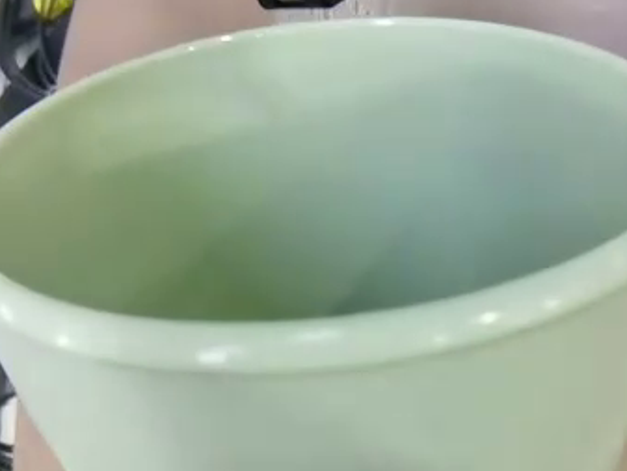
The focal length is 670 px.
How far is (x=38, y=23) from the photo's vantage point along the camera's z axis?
1.989ft

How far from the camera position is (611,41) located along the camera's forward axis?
0.278 m

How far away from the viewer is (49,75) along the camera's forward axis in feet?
1.931

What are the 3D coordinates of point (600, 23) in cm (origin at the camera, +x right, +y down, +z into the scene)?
(12.8, -9.9, 28.0)

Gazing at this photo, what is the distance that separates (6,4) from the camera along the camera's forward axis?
0.612 m

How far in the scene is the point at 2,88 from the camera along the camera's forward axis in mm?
651

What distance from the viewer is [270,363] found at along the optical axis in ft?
0.150

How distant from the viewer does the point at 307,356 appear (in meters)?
0.045

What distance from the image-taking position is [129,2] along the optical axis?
0.399m

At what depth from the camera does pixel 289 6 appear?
0.668 ft
